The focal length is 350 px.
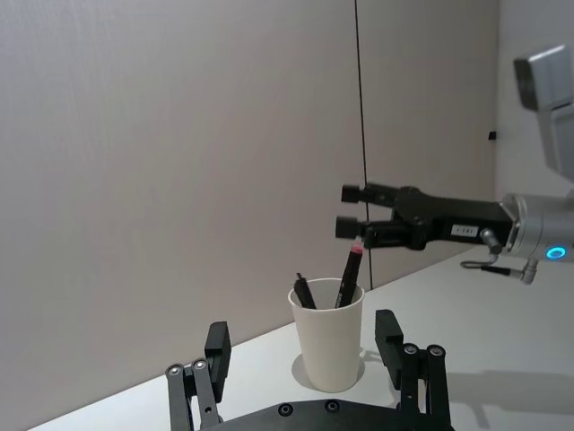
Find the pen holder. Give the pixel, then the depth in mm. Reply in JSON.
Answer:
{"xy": [327, 341], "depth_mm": 389}

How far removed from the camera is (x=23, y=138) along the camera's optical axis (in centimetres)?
36.5

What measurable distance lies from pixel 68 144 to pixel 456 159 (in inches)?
26.94

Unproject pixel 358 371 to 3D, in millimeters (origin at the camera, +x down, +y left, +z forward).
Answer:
(204, -89, 446)

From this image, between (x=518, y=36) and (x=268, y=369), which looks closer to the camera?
(x=268, y=369)

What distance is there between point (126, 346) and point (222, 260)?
0.527 feet

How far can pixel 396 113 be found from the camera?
0.625 meters

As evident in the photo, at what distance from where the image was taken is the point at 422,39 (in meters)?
0.632

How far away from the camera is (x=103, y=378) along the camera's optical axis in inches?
17.12

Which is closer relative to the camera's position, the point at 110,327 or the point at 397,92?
the point at 110,327

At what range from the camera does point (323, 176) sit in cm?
56.3

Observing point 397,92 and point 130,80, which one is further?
point 397,92

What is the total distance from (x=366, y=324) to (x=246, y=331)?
0.610ft

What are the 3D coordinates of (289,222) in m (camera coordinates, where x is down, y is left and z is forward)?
(0.018, -0.001, 0.544)

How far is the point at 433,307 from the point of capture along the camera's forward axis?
0.585 metres

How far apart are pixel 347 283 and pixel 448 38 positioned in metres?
0.542

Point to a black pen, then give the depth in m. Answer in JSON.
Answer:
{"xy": [303, 292], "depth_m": 0.409}

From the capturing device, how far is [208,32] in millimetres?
444

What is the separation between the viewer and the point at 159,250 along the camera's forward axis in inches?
17.79

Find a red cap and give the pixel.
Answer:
(357, 249)
